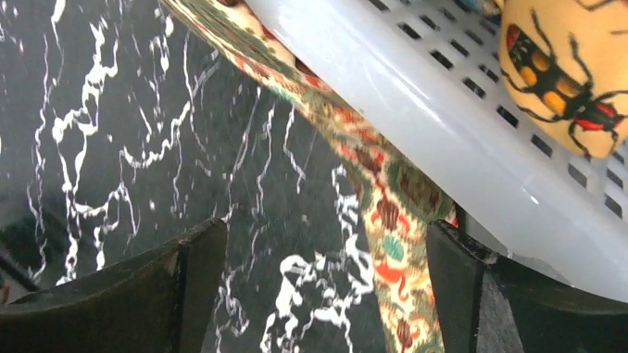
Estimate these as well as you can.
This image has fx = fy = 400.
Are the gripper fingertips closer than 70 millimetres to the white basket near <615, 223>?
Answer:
no
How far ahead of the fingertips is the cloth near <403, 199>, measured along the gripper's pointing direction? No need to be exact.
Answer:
3 centimetres
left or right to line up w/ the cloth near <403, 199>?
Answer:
right
